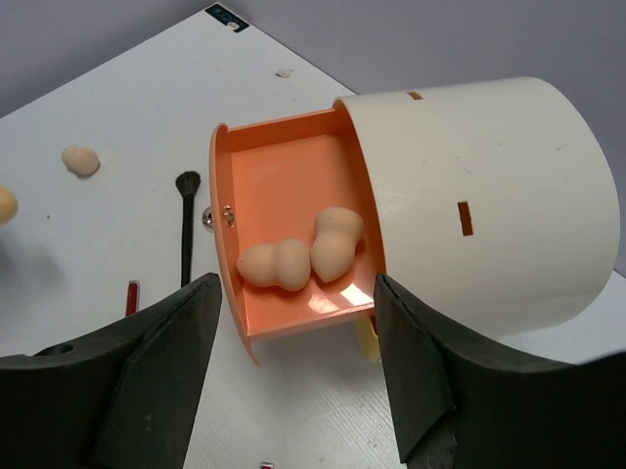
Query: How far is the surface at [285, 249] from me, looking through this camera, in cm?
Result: 27.5cm
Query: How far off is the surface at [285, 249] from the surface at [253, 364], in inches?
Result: 8.6in
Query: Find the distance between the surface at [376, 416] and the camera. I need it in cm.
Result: 40.9cm
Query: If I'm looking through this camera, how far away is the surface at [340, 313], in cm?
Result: 25.9cm
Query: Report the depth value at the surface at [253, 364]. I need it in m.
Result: 0.439m
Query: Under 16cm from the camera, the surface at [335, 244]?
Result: No
